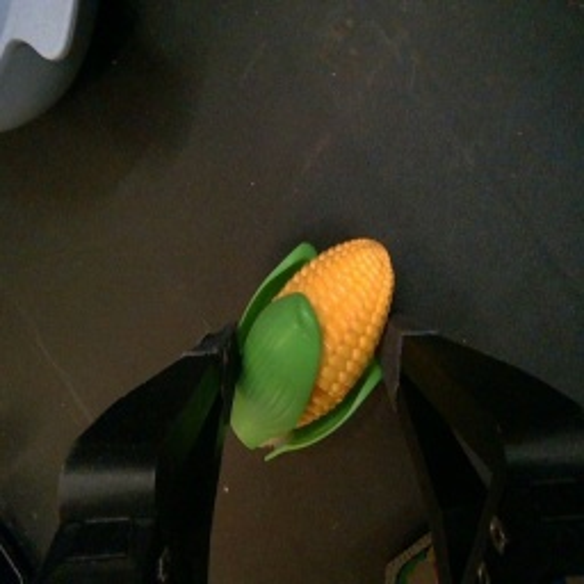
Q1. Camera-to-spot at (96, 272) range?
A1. I'd estimate 197 millimetres.

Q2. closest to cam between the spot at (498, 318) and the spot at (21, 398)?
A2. The spot at (498, 318), it seems.

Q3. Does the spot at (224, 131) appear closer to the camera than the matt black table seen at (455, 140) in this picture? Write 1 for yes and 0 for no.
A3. 0

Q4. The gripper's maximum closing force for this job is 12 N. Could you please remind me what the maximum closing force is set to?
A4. The maximum closing force is set to 12 N.

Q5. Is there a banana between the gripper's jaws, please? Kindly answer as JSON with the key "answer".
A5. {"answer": "no"}

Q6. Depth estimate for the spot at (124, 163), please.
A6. Roughly 186 millimetres from the viewpoint.

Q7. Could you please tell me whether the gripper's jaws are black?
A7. Yes, they are black.

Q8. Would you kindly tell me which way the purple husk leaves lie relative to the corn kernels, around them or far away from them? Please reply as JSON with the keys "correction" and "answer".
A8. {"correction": "The husk leaves are green, not purple.", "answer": "around them"}

